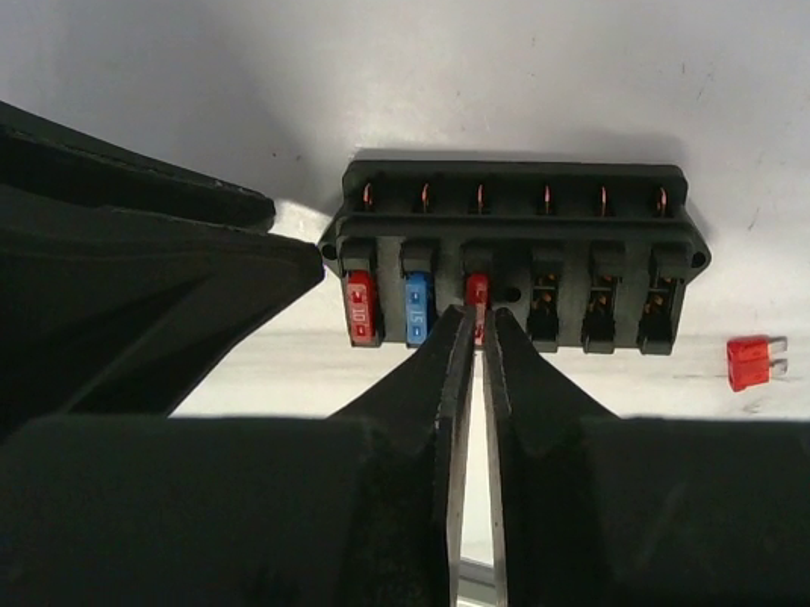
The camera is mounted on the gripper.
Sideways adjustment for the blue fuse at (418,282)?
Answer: left: 11 mm
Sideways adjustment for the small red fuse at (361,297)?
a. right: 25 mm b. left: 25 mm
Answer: b.
